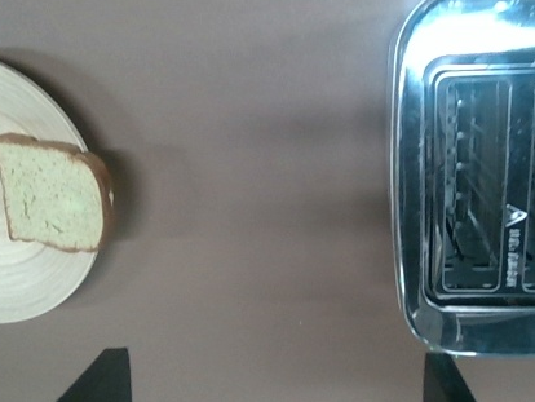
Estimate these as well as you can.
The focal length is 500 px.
Check whether the bread sits less than 20 cm away from the jaw tips. True or false?
Answer:
false
